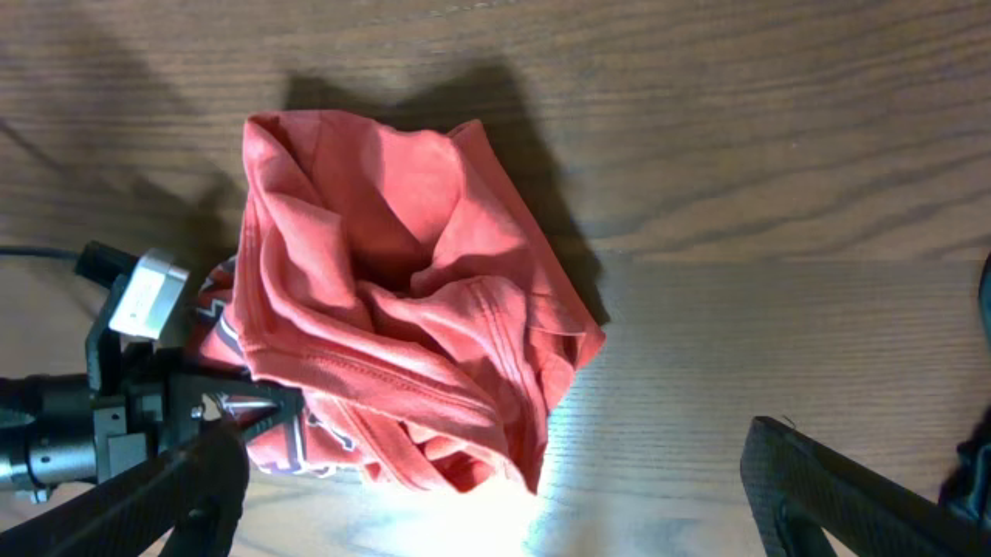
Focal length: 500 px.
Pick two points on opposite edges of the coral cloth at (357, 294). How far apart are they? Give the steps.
Actual span ≈ 22.5 cm
Edges: (210, 276), (593, 323)
Span in the image = √((593 - 210)² + (323 - 276)²) = 386 px
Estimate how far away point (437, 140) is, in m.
0.26
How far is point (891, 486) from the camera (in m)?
0.07
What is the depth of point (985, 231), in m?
0.25
